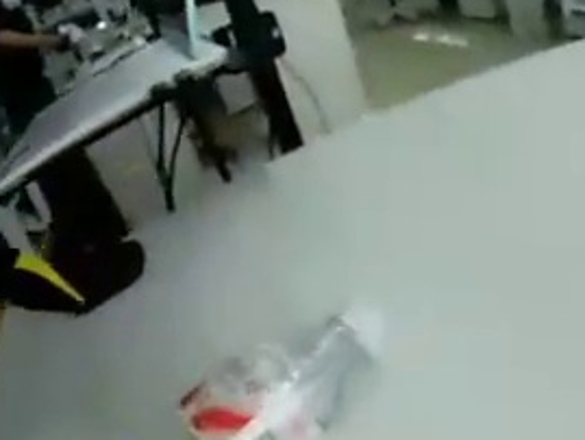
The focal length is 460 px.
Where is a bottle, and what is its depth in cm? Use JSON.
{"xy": [264, 408], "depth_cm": 20.6}
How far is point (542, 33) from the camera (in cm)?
271.8
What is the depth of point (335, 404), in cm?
25.7
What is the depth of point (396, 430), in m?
0.23
